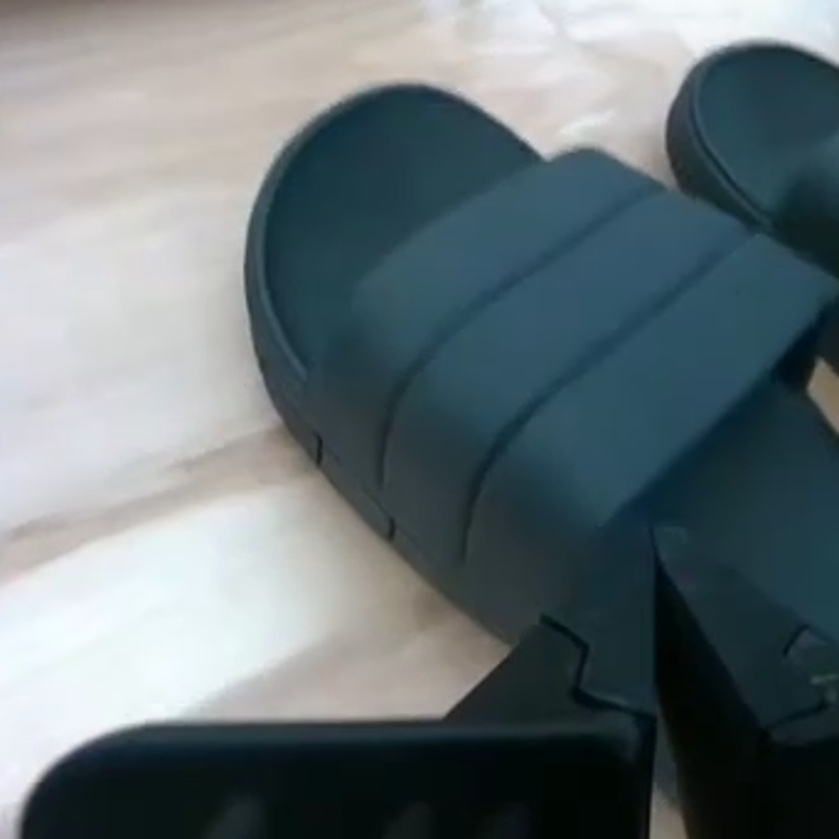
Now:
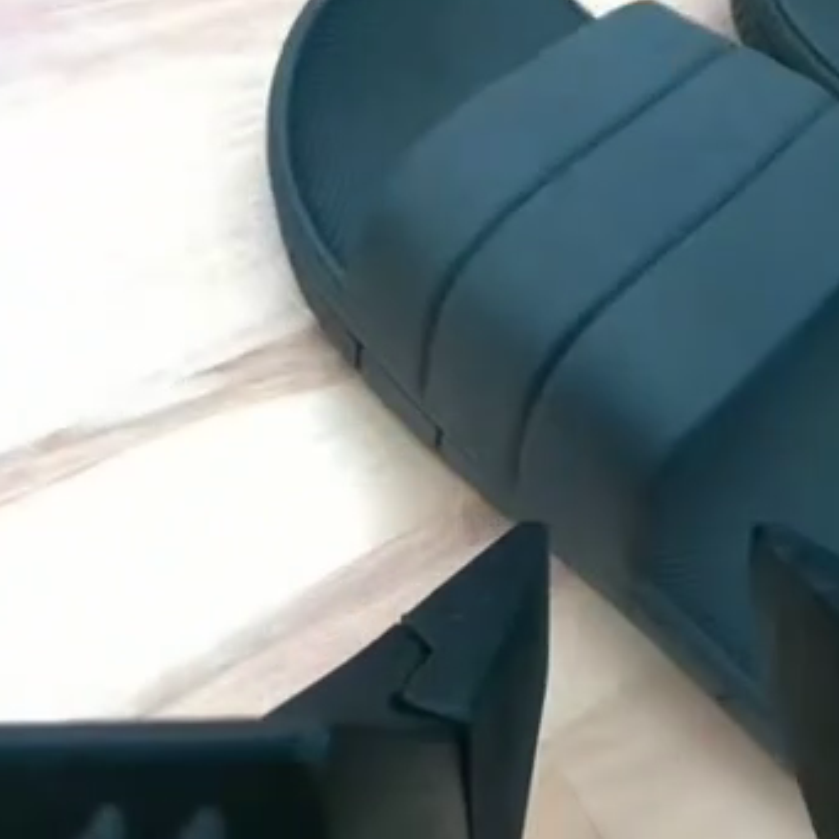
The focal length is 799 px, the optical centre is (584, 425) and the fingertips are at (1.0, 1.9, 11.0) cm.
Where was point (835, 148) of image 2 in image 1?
[746, 274]
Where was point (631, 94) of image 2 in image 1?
[570, 223]
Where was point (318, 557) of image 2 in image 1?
[275, 641]
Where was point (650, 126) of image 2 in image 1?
[587, 250]
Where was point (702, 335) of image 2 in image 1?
[629, 427]
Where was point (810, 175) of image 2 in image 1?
[726, 292]
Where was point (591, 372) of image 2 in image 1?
[531, 461]
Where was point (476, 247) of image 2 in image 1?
[430, 353]
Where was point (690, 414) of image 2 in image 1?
[620, 497]
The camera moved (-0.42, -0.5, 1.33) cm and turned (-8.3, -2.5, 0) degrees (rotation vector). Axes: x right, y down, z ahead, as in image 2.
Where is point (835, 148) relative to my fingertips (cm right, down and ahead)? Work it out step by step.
In image 1: (746, 274)
Lens distortion: small
Corrected for the turn = (746, 274) rotated by (8.3, 2.5, 0) degrees = (790, 148)
Parallax in x = 790 - 835 = -45 px
Pixels from centre = 790 - 584 = 206 px
Depth = (focal length * move right - pixels from centre * move ahead) / parallax = (799 * (-0.42) - 206 * 1.33) / (-45) = (-335.58 - 273.98) / (-45) = -609.56 / (-45) = 13.5 cm
Right of the camera = (x - centre x) * depth / focal length = (835 - 584) * 13.5 / 799 = 4.2 cm
Down from the camera = (y - centre y) * depth / focal length = (148 - 425) * 13.5 / 799 = -4.7 cm
From the fingertips = (right, down, depth) - fingertips = (4.2, -4.7, 13.5) - (1.0, 1.9, 11.0) = (3.2, -6.6, 2.5) cm
If I closed now, would that point be between the fingertips? no
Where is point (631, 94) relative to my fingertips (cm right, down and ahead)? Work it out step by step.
In image 1: (570, 223)
Lens distortion: small
Corrected for the turn = (570, 223) rotated by (8.3, 2.5, 0) degrees = (605, 94)
Parallax in x = 605 - 631 = -26 px
Pixels from centre = 605 - 584 = 21 px
Depth = (focal length * move right - pixels from centre * move ahead) / parallax = (799 * (-0.42) - 21 * 1.33) / (-26) = (-335.58 - 27.93) / (-26) = -363.51 / (-26) = 14.0 cm
Right of the camera = (x - centre x) * depth / focal length = (631 - 584) * 14.0 / 799 = 0.8 cm
Down from the camera = (y - centre y) * depth / focal length = (94 - 425) * 14.0 / 799 = -5.8 cm
From the fingertips = (right, down, depth) - fingertips = (0.8, -5.8, 14.0) - (1.0, 1.9, 11.0) = (-0.2, -7.7, 3.0) cm
If I closed now, would that point be between the fingertips? no
